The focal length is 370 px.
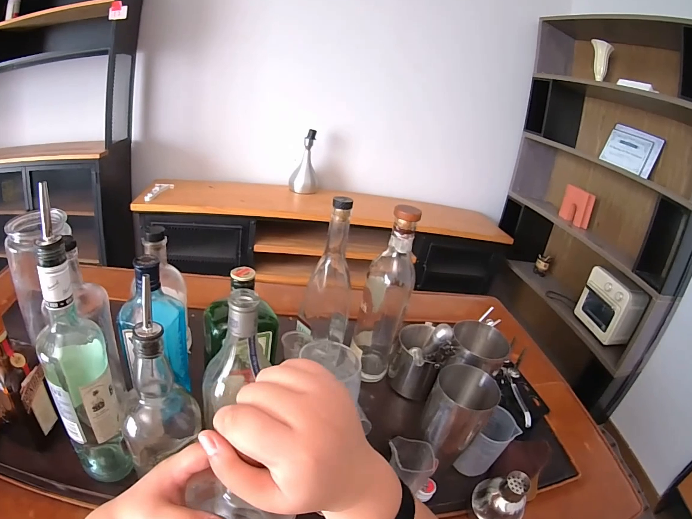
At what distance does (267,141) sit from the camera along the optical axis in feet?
5.439

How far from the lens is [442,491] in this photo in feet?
1.393

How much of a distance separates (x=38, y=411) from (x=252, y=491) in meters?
0.360

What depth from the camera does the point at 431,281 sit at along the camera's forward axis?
1.803m

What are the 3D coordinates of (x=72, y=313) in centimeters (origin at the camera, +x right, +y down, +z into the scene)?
(-25.3, 4.8, 27.1)

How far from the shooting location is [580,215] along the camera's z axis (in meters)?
1.675

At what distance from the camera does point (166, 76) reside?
1436 mm

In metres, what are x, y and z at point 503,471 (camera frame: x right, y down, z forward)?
(0.253, 0.314, 0.457)

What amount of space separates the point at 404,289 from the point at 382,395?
0.629 ft

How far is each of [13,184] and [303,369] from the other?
195.2cm

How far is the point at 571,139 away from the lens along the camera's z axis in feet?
5.849

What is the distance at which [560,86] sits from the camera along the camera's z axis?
62.30 inches

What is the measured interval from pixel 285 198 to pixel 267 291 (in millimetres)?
996

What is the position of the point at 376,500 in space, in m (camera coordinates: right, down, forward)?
(0.027, 0.164, 0.213)

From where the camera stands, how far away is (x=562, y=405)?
0.626m

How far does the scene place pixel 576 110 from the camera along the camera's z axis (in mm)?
1700

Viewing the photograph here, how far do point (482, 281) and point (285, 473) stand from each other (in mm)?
1886
